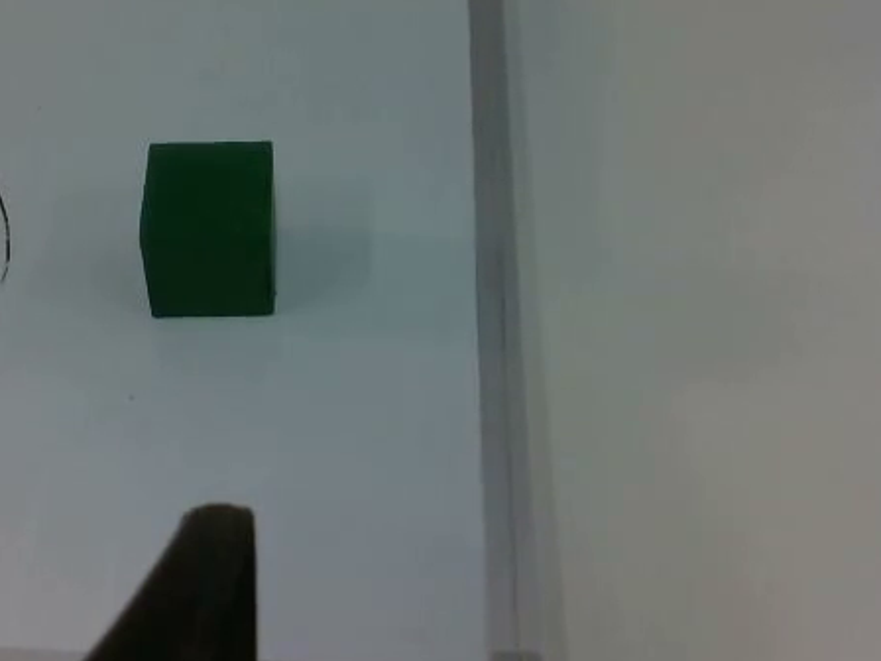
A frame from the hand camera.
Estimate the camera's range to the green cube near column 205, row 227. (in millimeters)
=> 435 mm.
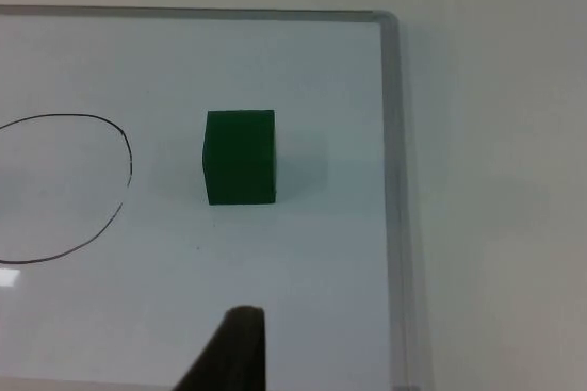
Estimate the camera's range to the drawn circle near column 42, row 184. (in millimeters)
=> 492 mm.
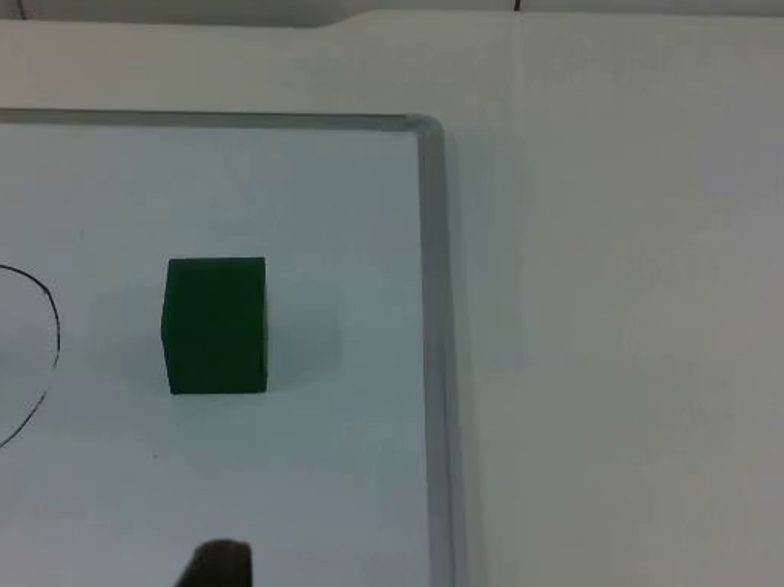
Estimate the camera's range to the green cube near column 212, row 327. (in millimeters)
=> 434 mm.
